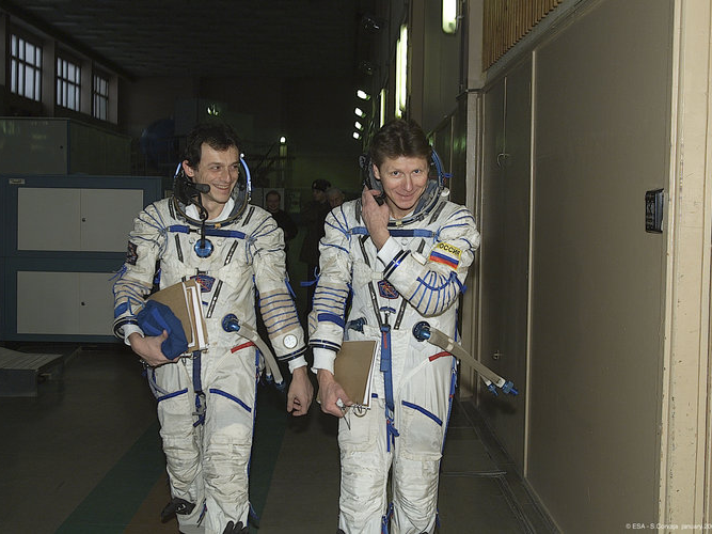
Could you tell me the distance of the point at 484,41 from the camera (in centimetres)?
569

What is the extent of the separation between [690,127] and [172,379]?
7.49 ft

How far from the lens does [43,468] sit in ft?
15.2

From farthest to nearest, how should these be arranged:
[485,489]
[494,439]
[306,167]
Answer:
[306,167] → [494,439] → [485,489]

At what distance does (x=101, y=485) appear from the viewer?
14.3 feet

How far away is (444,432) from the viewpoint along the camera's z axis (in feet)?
9.83

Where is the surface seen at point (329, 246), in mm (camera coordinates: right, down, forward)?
(-109, -85, 3048)

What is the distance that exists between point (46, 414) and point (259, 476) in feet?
7.29

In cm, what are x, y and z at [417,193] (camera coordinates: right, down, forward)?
(24, -29, 294)

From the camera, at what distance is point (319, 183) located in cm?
868

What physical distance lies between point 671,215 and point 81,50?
3002 cm

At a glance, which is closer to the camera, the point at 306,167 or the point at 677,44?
the point at 677,44

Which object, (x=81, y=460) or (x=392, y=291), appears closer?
(x=392, y=291)

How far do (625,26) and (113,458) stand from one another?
13.0 ft

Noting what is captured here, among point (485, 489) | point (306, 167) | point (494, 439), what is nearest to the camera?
point (485, 489)

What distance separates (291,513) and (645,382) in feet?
7.27

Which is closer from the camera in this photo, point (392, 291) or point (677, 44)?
point (677, 44)

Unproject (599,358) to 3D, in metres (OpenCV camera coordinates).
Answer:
(0.96, 0.36, 2.94)

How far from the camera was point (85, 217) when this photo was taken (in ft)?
26.4

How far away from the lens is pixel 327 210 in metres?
8.31

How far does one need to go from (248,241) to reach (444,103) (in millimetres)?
5779

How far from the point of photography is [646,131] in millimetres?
2478

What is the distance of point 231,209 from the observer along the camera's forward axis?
11.2ft
